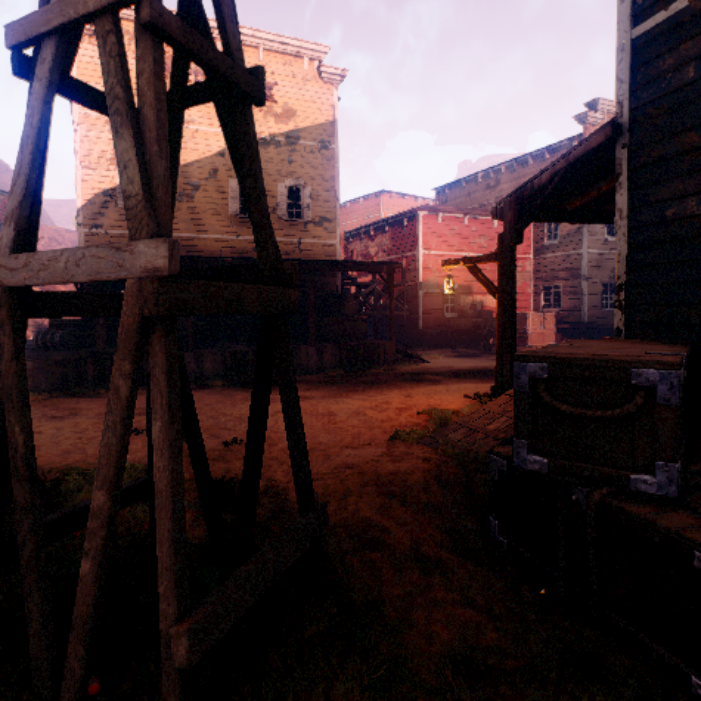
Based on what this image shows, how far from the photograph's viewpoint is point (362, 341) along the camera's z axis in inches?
658

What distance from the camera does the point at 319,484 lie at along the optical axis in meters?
5.27

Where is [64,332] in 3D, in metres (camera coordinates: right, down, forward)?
(-9.34, -0.57, 14.58)

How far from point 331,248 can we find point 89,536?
18365mm

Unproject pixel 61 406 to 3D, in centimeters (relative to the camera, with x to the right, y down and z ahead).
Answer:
(-664, 129, 1032)

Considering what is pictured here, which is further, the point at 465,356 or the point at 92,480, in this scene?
the point at 465,356

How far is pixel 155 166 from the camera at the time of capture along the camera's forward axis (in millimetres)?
2279

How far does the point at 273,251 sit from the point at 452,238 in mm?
23612

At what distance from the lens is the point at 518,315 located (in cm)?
2609

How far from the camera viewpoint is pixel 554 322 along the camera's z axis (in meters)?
26.6

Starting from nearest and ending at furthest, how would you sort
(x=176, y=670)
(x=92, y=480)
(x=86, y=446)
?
(x=176, y=670)
(x=92, y=480)
(x=86, y=446)

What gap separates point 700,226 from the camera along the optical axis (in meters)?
4.86

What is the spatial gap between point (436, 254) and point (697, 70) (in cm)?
2047

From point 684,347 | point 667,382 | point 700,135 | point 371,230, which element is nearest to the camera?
point 667,382

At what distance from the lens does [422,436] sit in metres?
7.19

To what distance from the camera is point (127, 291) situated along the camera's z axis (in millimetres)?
2229

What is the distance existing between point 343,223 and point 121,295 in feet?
160

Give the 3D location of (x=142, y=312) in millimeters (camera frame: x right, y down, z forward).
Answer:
(-1016, -187, 2211)

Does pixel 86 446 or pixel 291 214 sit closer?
pixel 86 446

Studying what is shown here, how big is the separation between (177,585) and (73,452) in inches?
231

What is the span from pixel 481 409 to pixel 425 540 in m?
3.12

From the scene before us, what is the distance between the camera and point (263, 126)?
1811cm
